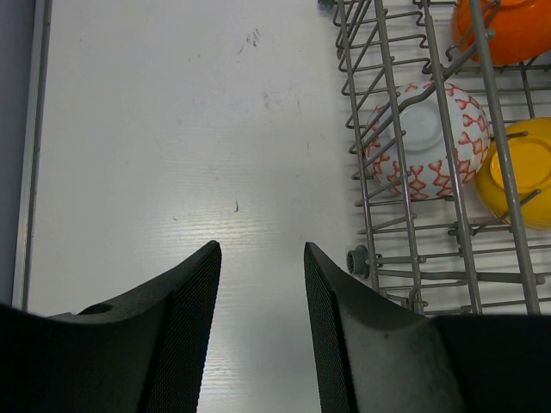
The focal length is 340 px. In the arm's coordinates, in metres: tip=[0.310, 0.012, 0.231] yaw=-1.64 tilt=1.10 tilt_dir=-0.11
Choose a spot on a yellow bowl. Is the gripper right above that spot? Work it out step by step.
Yellow bowl: pixel (530, 151)
Where the gripper would land: (255, 269)
Gap right in the image ≈ 0.238 m
Gap up in the image ≈ 0.100 m
Image right, in the arm's axes = (cos(yaw), sin(yaw)) = (cos(-1.64), sin(-1.64)) = (-0.069, -0.998)
Image up, in the arm's axes = (-sin(yaw), cos(yaw)) = (0.998, -0.069)
Move = gap right × image right + gap up × image up = 0.238 × (-0.069, -0.998) + 0.100 × (0.998, -0.069) = (0.083, -0.244) m
Target = tip + move = (0.310, 0.012) + (0.083, -0.244) = (0.393, -0.232) m
Length of the move = √(0.083² + (-0.244)²) = 0.258 m
Lined up (within 0.02 m)? 0.258 ≥ 0.02, so no
